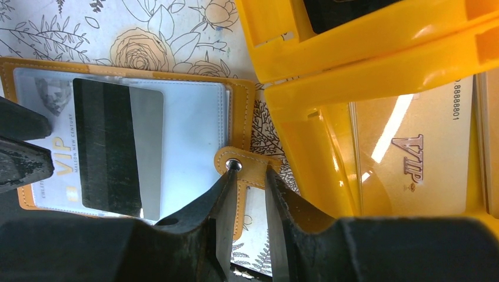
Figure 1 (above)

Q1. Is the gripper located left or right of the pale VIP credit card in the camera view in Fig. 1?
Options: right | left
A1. left

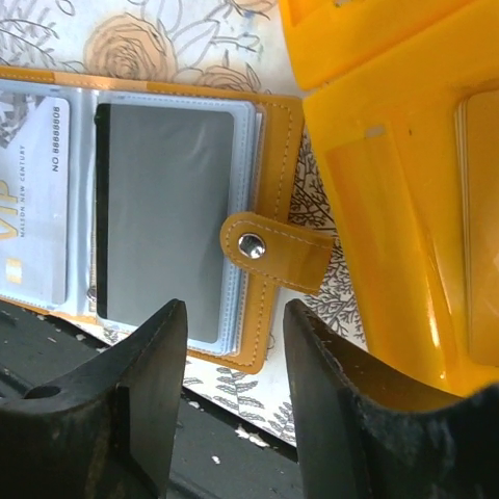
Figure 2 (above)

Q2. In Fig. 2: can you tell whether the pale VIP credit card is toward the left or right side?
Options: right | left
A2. left

